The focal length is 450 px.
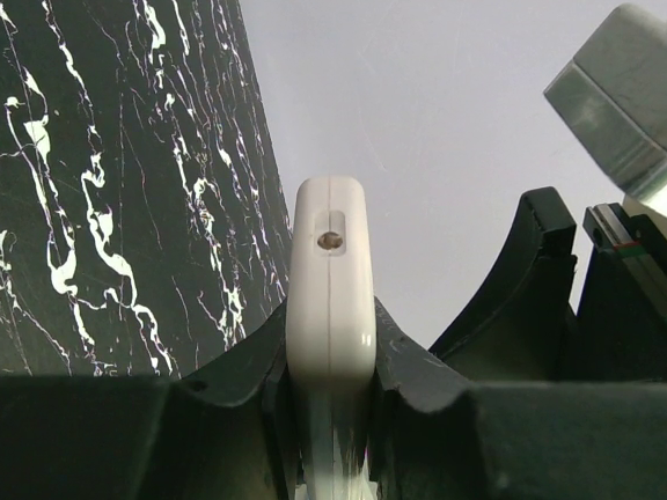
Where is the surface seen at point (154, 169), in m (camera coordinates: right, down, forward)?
(-0.137, -0.062, 0.345)

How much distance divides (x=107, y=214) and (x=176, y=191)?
9.1cm

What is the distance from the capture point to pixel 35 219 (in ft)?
0.755

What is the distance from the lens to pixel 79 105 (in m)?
0.275

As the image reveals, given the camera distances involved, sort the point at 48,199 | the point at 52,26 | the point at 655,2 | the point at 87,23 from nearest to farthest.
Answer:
the point at 48,199 < the point at 52,26 < the point at 87,23 < the point at 655,2

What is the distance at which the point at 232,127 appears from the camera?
0.513m

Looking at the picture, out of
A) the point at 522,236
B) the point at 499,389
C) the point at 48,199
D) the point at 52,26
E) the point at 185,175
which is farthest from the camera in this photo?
the point at 185,175

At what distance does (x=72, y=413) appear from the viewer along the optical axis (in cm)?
3.3

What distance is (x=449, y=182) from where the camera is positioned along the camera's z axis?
693mm

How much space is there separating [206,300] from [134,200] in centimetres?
11.3

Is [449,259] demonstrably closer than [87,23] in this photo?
No

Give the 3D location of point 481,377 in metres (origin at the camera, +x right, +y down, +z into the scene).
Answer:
(0.060, 0.052, 0.183)

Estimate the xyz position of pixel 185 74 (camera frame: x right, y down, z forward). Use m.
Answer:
(-0.138, -0.165, 0.421)

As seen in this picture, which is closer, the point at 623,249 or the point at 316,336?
the point at 316,336

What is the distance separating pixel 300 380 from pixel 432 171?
648mm

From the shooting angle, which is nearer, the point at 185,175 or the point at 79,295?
the point at 79,295

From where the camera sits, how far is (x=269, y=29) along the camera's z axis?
0.676 meters

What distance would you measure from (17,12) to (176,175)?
154 millimetres

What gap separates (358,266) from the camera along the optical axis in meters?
0.090

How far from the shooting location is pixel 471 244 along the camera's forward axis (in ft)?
2.338

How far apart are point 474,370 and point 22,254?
0.713ft

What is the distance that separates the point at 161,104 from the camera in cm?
37.0

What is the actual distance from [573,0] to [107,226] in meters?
0.661
